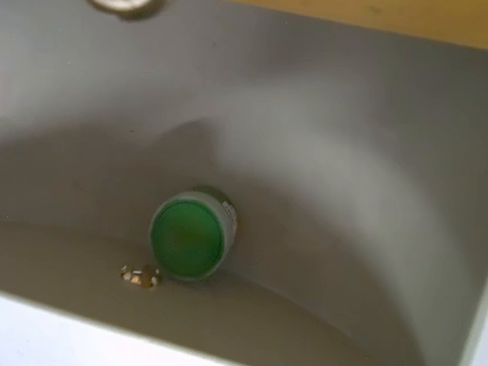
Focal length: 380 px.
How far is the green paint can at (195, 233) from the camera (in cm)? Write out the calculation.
True size ≈ 3.3 cm
Endpoints: (181, 192), (209, 275)
Size in the image = √((209 - 181)² + (275 - 192)²) = 88 px
Depth = focal length · true size / size in the image = 380 · 3.3 / 88 = 14.2 cm
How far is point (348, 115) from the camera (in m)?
0.173
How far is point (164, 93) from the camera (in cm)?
18.3
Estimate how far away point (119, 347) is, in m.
0.222
